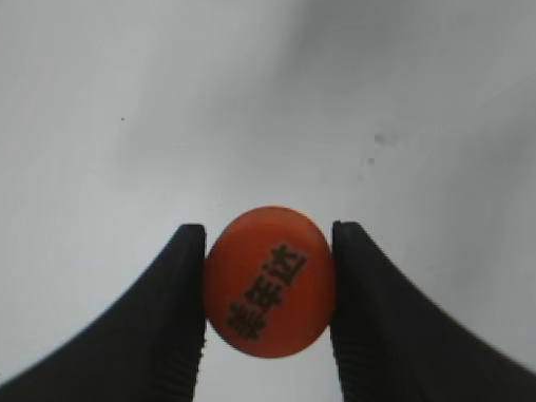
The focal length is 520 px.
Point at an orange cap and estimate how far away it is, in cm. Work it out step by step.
Location: (269, 278)
Edges: (269, 206), (269, 358)
Apparent size = 358 - 206 = 152 px
True size: about 3.0 cm
Depth = focal length * true size / apparent size = 520 * 3.0 / 152 = 10.3 cm
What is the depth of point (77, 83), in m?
0.179
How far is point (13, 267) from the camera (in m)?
0.189
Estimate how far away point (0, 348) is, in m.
0.195
